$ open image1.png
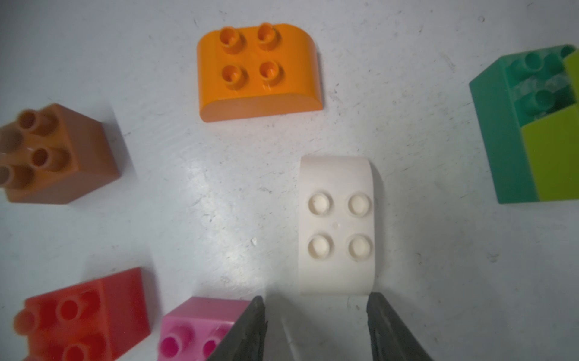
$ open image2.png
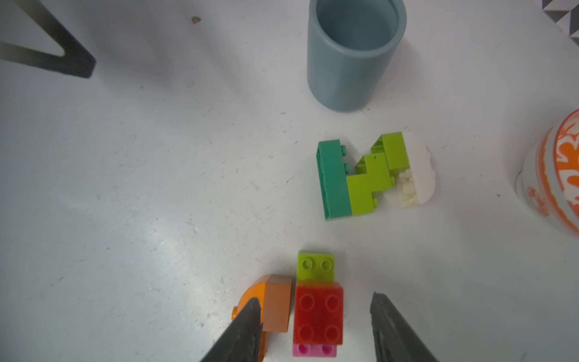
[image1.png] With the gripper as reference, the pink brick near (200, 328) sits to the left.
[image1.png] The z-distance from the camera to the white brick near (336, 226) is 8.5 cm.
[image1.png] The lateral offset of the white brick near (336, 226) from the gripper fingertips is 1.1 cm right.
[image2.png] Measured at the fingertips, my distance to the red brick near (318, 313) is 4.1 cm.
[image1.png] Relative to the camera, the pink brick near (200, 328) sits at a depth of 8.2 cm.
